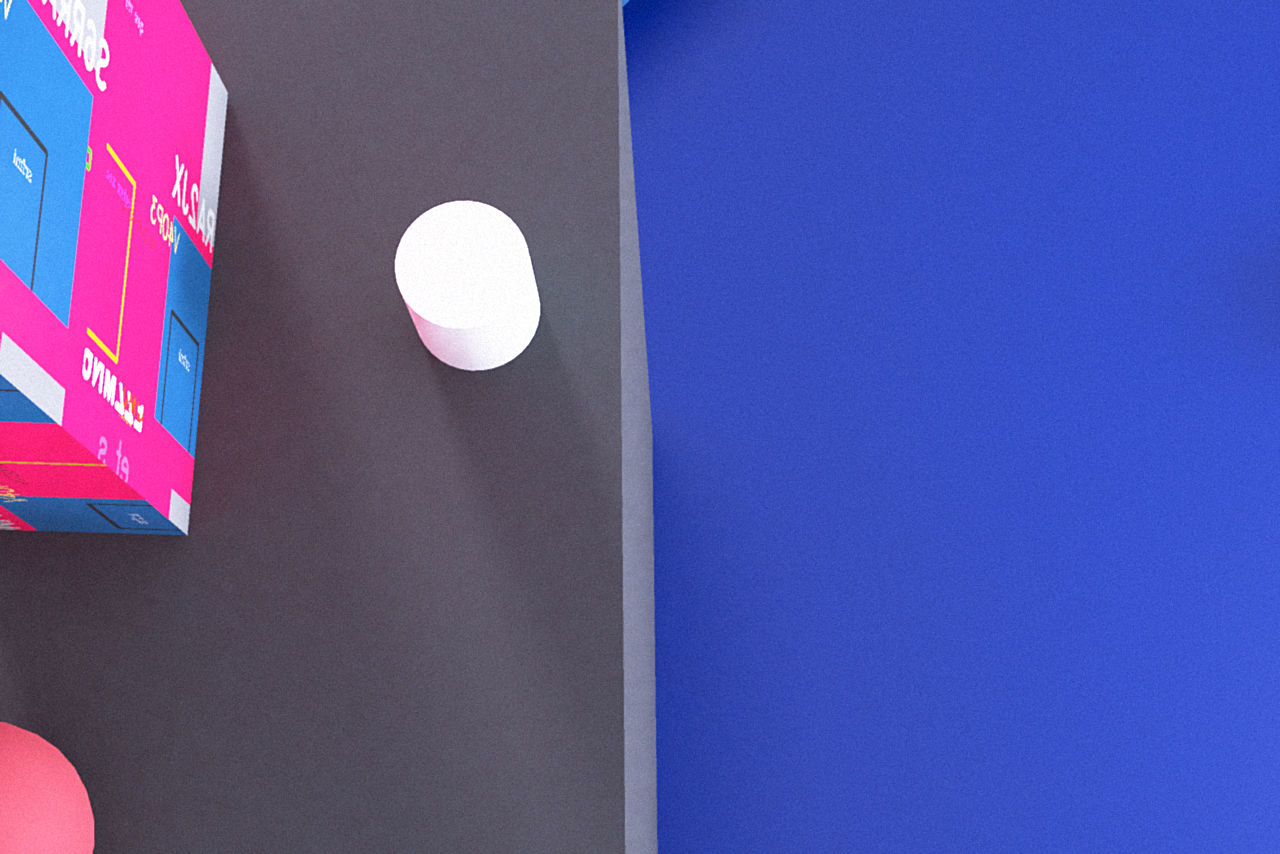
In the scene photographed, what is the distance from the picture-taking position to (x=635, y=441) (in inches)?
19.83

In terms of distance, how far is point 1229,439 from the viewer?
2.579ft

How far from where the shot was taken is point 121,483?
34.5 cm

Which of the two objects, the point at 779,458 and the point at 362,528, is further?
the point at 779,458

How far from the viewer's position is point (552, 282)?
397 mm

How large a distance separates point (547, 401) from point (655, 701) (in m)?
0.389

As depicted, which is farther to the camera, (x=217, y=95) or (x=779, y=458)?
(x=779, y=458)

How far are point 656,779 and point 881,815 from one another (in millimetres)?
82

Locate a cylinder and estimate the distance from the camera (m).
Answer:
[468, 284], 0.369 m

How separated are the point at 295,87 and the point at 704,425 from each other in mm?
400

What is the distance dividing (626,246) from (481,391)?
69 mm

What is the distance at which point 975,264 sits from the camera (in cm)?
80.6

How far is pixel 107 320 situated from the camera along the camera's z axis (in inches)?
13.01

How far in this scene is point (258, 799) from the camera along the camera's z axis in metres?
0.374

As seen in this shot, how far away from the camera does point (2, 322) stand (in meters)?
0.281

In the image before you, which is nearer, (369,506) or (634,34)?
(369,506)

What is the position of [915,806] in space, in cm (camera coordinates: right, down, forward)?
(9.9, 13.7, 75.5)

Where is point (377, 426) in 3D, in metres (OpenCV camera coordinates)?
(-0.049, 0.000, 0.391)
